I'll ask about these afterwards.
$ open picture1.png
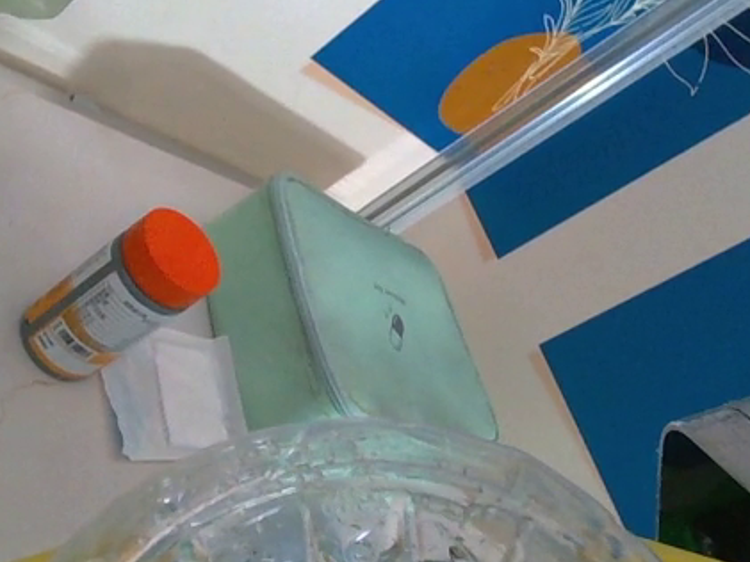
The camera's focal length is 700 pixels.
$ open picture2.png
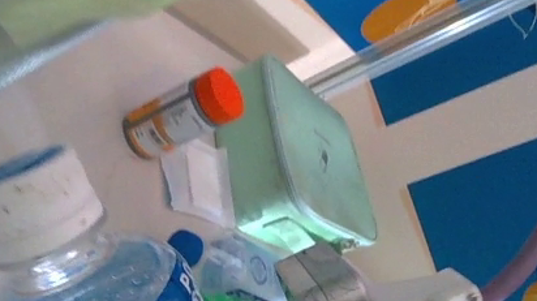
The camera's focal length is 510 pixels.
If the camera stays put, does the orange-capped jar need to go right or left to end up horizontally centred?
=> Right.
